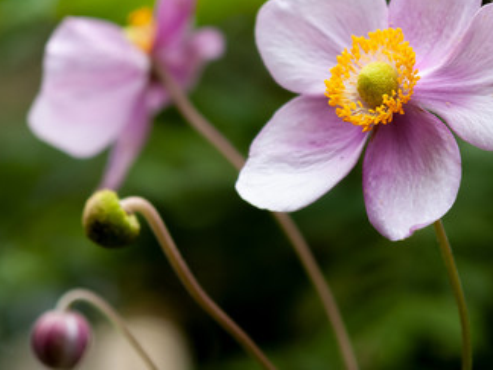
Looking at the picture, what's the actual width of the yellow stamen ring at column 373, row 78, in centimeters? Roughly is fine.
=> 2 cm
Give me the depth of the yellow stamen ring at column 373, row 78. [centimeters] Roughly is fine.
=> It's 28 cm away.
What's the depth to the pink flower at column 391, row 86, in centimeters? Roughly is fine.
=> Close to 29 cm.
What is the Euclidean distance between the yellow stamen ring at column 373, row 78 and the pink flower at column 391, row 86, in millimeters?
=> Approximately 6 mm.
